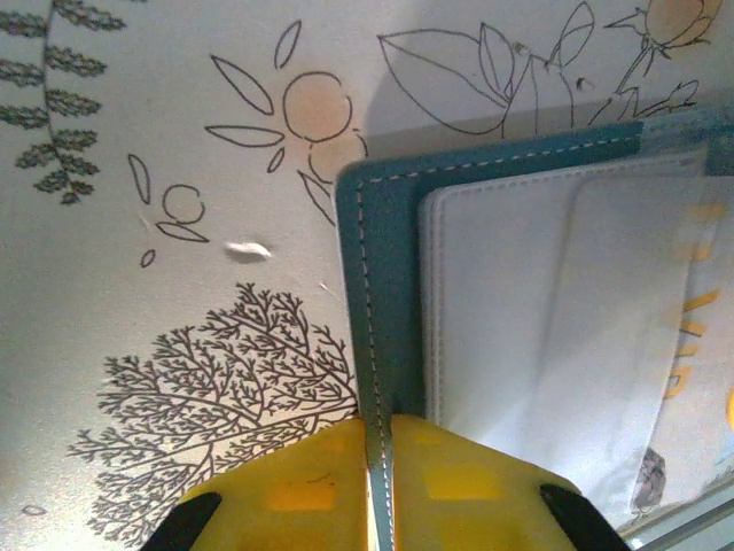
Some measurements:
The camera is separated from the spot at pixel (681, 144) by 3.3 inches.
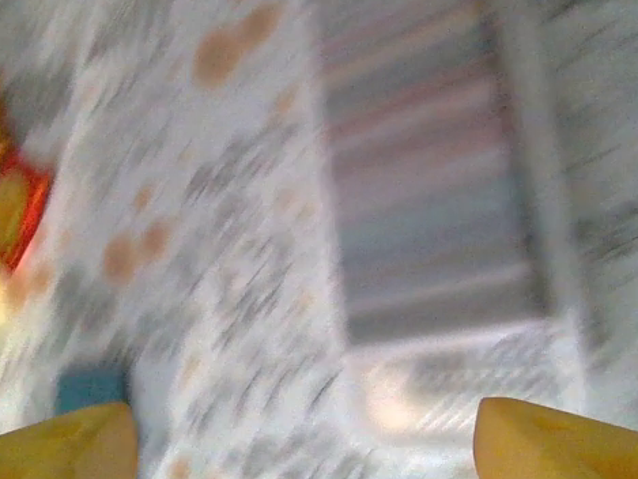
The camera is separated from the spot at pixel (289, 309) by 12.8 inches.
